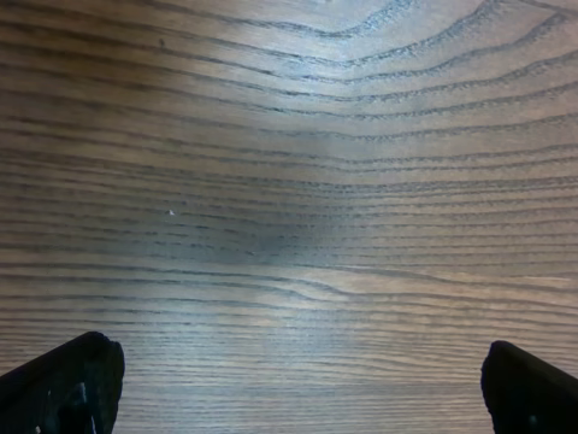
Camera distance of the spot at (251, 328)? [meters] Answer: 0.187 meters
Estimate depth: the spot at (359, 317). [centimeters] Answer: 19.5 centimeters
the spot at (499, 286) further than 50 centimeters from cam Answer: no
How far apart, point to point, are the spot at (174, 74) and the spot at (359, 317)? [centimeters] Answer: 13.8 centimeters
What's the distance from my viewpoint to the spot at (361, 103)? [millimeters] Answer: 153 millimeters
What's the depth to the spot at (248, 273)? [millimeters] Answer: 175 millimeters
